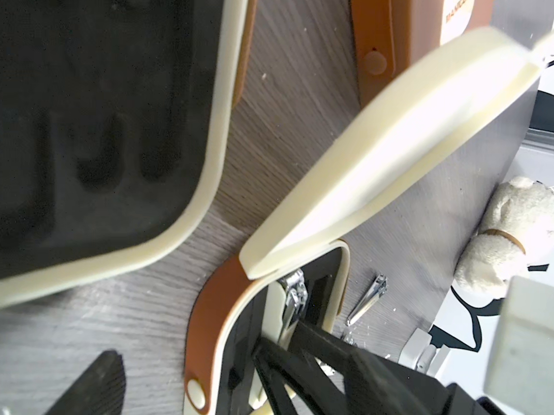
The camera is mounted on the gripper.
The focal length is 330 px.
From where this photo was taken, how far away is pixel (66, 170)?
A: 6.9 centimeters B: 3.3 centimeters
A
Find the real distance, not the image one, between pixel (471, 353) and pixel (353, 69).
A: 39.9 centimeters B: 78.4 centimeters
B
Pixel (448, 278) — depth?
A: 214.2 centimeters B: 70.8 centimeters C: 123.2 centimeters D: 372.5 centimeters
B
